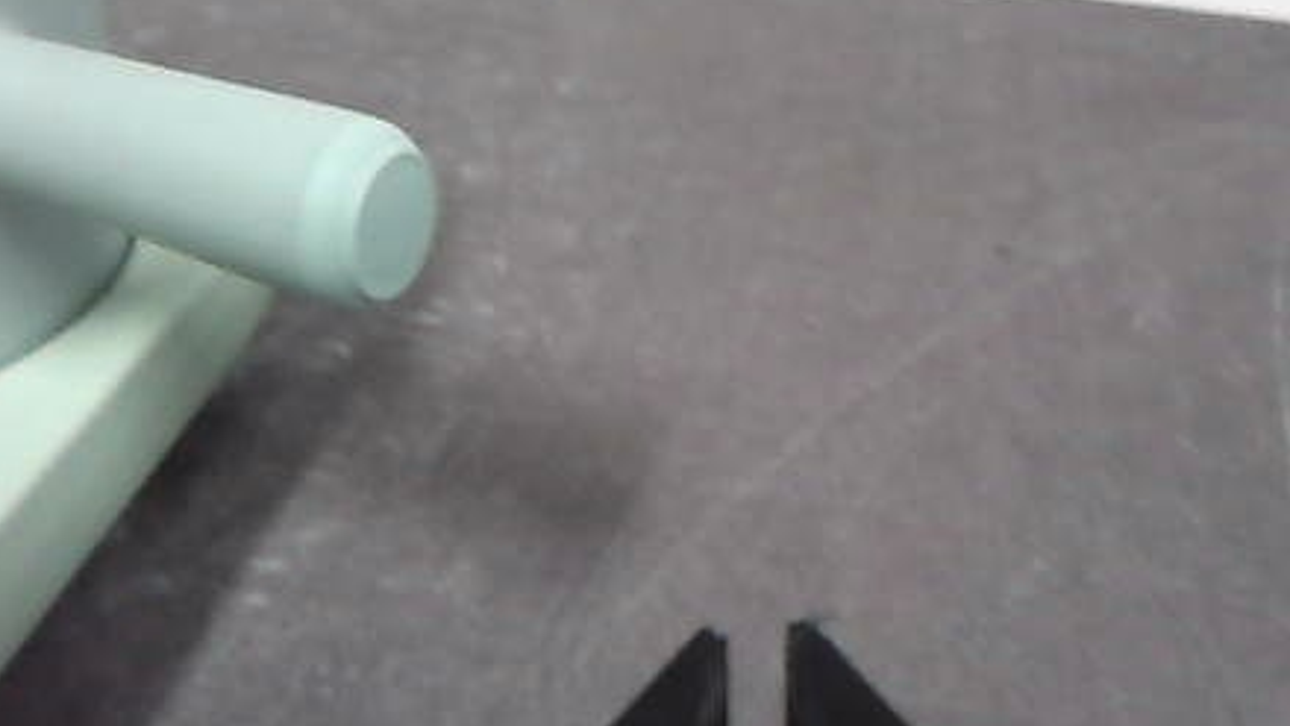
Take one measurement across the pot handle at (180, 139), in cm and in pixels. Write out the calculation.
True span ≈ 2.8 cm
Edges: (156, 239), (196, 77)
Span in the image = √((196 − 156)² + (239 − 77)²) = 167 px
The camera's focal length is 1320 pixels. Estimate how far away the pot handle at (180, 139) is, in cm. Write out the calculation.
Depth = focal length × true span ÷ span in the image = 1320 × 2.8 ÷ 167 = 22.1 cm
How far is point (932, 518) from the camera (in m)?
0.338
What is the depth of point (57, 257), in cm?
26.2
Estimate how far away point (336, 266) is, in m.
0.208
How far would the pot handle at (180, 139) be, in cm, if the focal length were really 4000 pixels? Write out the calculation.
Depth = focal length × true span ÷ span in the image = 4000 × 2.8 ÷ 167 = 67.1 cm
